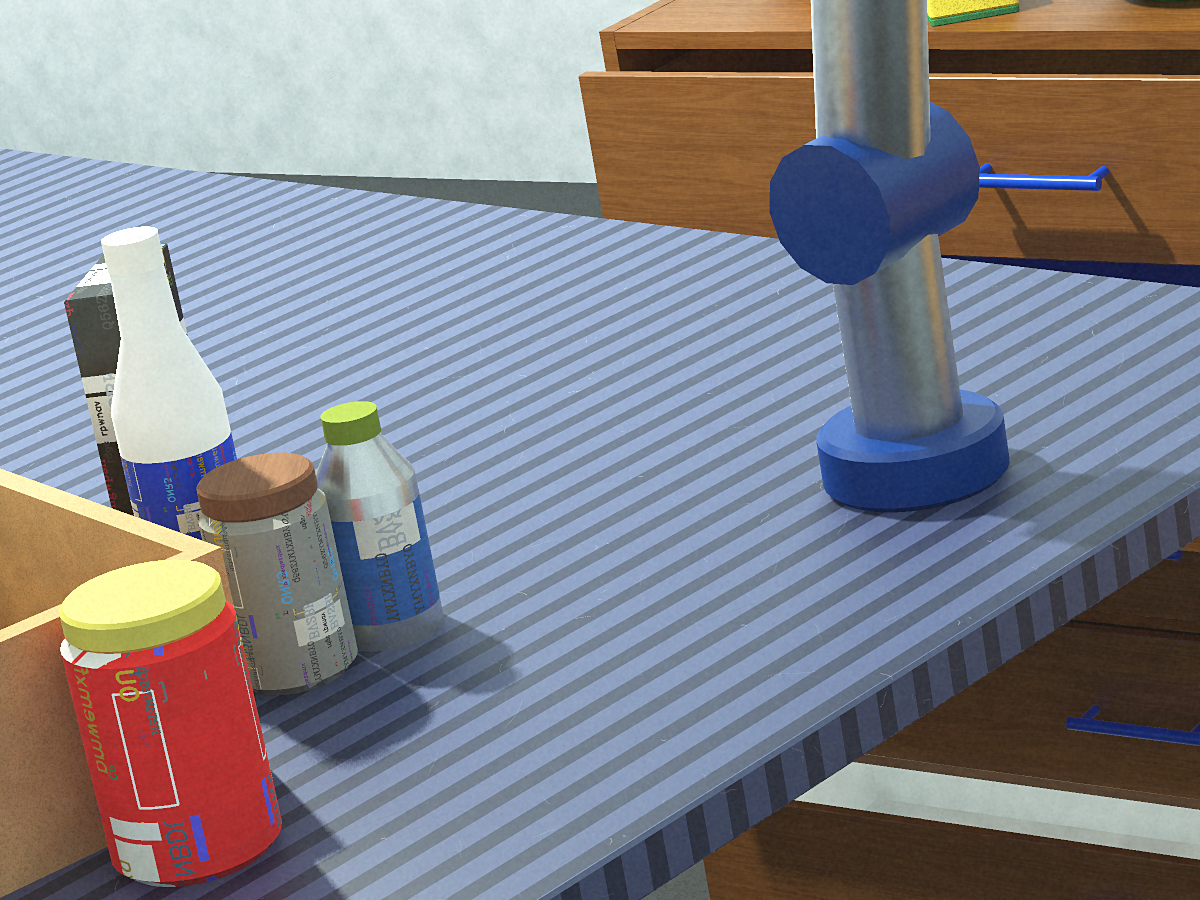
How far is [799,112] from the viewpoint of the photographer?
283.5 centimetres

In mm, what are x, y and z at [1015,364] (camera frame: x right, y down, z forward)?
(249, -51, 2106)

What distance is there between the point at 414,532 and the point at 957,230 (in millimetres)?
1043

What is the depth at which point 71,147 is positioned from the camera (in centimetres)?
633.3

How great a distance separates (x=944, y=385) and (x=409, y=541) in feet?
1.013

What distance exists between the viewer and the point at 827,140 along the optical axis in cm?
186.4

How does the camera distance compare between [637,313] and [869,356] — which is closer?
[869,356]

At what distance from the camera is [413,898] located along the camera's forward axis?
1583 mm

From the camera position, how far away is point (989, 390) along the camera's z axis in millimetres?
2071

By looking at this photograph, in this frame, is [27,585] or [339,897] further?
[27,585]

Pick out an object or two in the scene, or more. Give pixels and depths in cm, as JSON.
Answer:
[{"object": "jar", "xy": [169, 723], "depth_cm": 159.9}]

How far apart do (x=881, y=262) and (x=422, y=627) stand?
0.310 meters

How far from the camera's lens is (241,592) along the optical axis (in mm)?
1800

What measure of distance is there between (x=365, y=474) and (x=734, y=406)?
0.357 meters

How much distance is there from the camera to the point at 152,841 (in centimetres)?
162.1

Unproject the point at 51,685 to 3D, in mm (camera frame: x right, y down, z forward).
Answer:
(-258, 111, 1652)

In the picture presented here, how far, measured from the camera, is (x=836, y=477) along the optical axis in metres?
1.930
